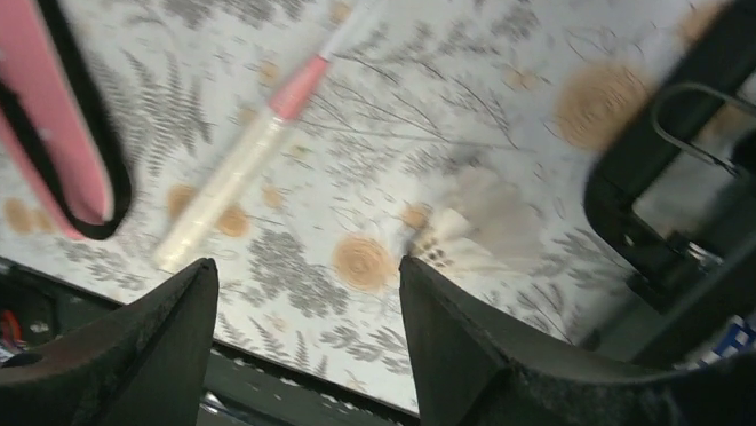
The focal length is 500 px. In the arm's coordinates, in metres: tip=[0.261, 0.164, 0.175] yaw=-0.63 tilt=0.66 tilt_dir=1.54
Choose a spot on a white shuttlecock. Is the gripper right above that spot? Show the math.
White shuttlecock: pixel (478, 237)
Where the gripper would land: (426, 145)
Offset right in the picture ≈ 0.037 m
Offset up in the picture ≈ -0.054 m
Picture right, in the arm's axes = (cos(yaw), sin(yaw)) = (cos(-0.63), sin(-0.63)) = (0.808, -0.589)
Picture up, in the arm's axes = (-sin(yaw), cos(yaw)) = (0.589, 0.808)
Move = offset right × picture right + offset up × picture up = 0.037 × (0.808, -0.589) + (-0.054) × (0.589, 0.808) = (-0.002, -0.065) m
Target = tip + move = (0.261, 0.164) + (-0.002, -0.065) = (0.259, 0.099) m
Distance to move = √((-0.002)² + (-0.065)²) = 0.065 m
Lined up (within 0.02 m)? 0.065 ≥ 0.02, so no
